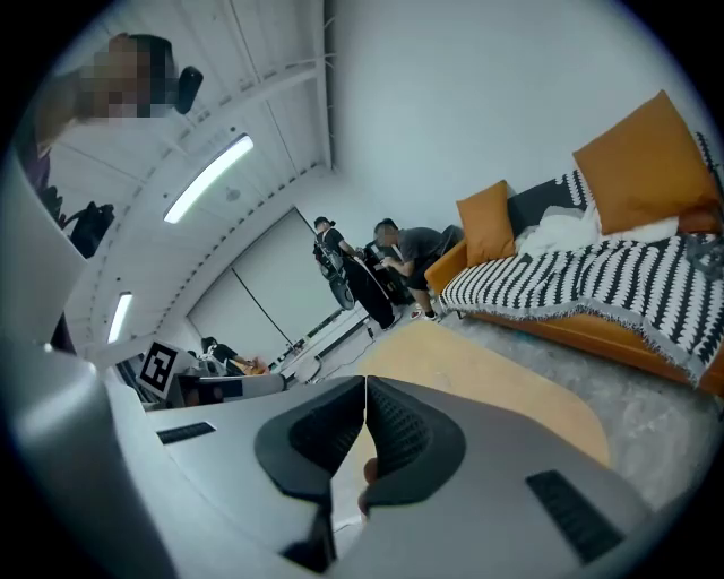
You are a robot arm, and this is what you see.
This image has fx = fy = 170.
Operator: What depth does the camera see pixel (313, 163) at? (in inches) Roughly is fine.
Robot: around 110 inches
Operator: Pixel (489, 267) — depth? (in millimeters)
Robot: around 952 millimeters
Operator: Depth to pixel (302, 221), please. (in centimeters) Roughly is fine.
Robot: around 320 centimeters
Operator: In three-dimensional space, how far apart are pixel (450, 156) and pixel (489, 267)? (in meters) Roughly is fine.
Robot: around 0.91 meters
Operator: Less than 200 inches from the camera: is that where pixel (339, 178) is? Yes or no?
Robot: yes
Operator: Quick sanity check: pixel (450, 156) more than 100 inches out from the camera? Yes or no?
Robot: no
